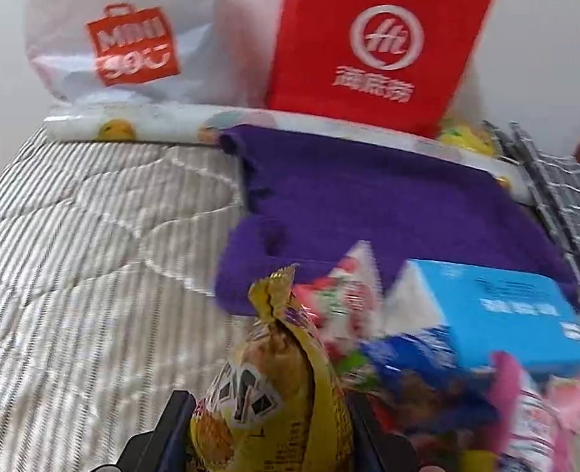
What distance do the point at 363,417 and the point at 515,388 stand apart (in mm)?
126

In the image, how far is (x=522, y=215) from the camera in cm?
41.0

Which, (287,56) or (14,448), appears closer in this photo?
(14,448)

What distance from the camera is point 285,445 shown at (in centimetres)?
7.6

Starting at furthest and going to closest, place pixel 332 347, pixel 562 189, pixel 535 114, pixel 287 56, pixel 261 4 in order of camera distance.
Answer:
pixel 535 114 > pixel 562 189 > pixel 261 4 > pixel 287 56 > pixel 332 347

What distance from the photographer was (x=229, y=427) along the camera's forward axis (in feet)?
0.25

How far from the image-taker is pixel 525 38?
0.52 meters

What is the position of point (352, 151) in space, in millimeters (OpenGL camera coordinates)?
(69, 94, -421)

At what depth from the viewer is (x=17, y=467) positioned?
5.29 inches

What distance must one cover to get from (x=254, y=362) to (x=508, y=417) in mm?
153

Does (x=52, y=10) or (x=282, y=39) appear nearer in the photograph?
(x=52, y=10)

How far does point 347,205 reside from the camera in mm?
372

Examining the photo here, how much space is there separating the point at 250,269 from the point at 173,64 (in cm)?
26.1

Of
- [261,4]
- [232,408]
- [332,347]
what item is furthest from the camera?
[261,4]

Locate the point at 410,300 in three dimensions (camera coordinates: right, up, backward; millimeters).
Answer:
(78, -40, -239)

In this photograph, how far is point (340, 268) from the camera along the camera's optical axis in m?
0.23

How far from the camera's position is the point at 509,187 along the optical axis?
1.626ft

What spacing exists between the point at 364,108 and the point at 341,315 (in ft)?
1.10

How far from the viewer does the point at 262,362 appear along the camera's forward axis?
0.08 meters

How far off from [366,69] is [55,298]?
1.340 feet

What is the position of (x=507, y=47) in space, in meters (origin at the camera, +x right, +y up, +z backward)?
(0.365, 0.335, -0.529)

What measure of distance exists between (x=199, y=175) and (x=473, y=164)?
347 millimetres

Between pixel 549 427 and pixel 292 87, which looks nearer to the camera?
pixel 549 427
